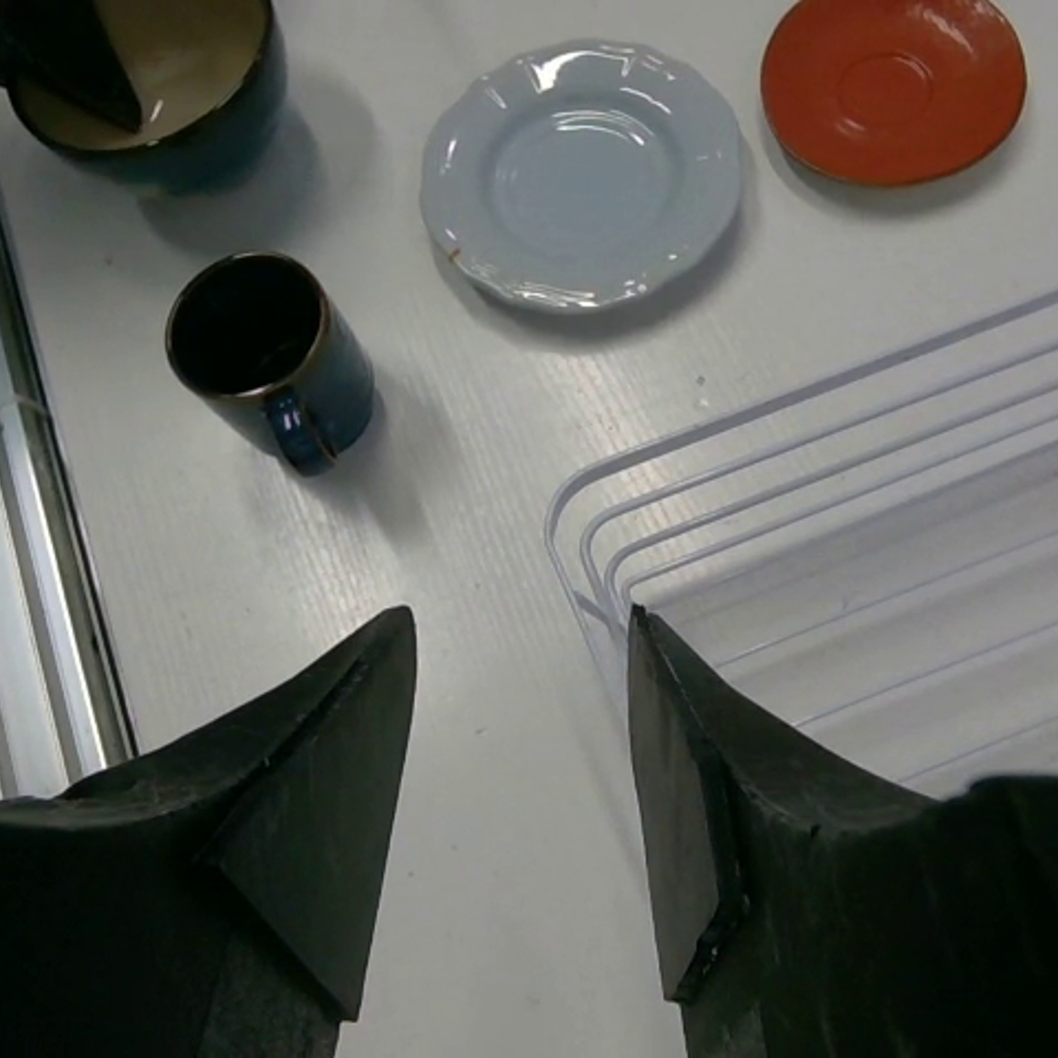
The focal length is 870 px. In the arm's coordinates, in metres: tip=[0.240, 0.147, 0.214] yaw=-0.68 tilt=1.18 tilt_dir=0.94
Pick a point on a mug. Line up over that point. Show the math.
Mug: pixel (258, 342)
Where the gripper would land: (597, 725)
Offset right in the image ≈ -0.137 m
Offset up in the image ≈ 0.154 m
Image right, in the arm's axes = (cos(yaw), sin(yaw)) = (cos(-0.68), sin(-0.68)) = (0.778, -0.629)
Image up, in the arm's axes = (-sin(yaw), cos(yaw)) = (0.629, 0.778)
Move = offset right × image right + offset up × image up = -0.137 × (0.778, -0.629) + 0.154 × (0.629, 0.778) = (-0.010, 0.206) m
New position = tip + move = (0.240, 0.147) + (-0.010, 0.206) = (0.230, 0.353) m
Distance to move = √((-0.010)² + 0.206²) = 0.206 m
Lined up already (within 0.02 m)? 0.206 ≥ 0.02, so no
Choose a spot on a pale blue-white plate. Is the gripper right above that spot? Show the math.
Pale blue-white plate: pixel (583, 175)
Where the gripper would land: (597, 725)
Offset right in the image ≈ -0.003 m
Offset up in the image ≈ 0.253 m
Image right, in the arm's axes = (cos(yaw), sin(yaw)) = (cos(-0.68), sin(-0.68)) = (0.778, -0.629)
Image up, in the arm's axes = (-sin(yaw), cos(yaw)) = (0.629, 0.778)
Move = offset right × image right + offset up × image up = -0.003 × (0.778, -0.629) + 0.253 × (0.629, 0.778) = (0.157, 0.199) m
New position = tip + move = (0.240, 0.147) + (0.157, 0.199) = (0.397, 0.346) m
Distance to move = √(0.157² + 0.199²) = 0.253 m
Lined up (within 0.02 m)? 0.253 ≥ 0.02, so no
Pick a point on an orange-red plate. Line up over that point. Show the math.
Orange-red plate: pixel (887, 93)
Where the gripper would land: (597, 725)
Offset right in the image ≈ 0.140 m
Offset up in the image ≈ 0.285 m
Image right, in the arm's axes = (cos(yaw), sin(yaw)) = (cos(-0.68), sin(-0.68)) = (0.778, -0.629)
Image up, in the arm's axes = (-sin(yaw), cos(yaw)) = (0.629, 0.778)
Move = offset right × image right + offset up × image up = 0.140 × (0.778, -0.629) + 0.285 × (0.629, 0.778) = (0.288, 0.134) m
New position = tip + move = (0.240, 0.147) + (0.288, 0.134) = (0.528, 0.281) m
Distance to move = √(0.288² + 0.134²) = 0.318 m
Lined up already (within 0.02 m)? 0.318 ≥ 0.02, so no
